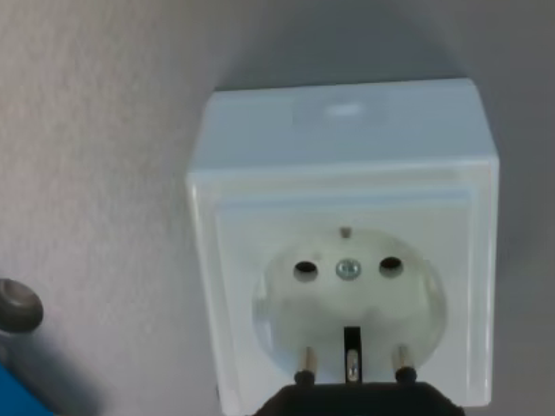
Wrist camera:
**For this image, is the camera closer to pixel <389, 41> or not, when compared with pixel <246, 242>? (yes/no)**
no

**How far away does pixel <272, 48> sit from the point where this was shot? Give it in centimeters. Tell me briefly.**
About 19.7 cm from the camera.

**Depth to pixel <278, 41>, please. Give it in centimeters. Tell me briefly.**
Depth: 19.6 cm.

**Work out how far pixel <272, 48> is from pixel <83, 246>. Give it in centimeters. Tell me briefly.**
Looks like 7.4 cm.

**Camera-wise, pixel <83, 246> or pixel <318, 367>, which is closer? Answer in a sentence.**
That's pixel <318, 367>.

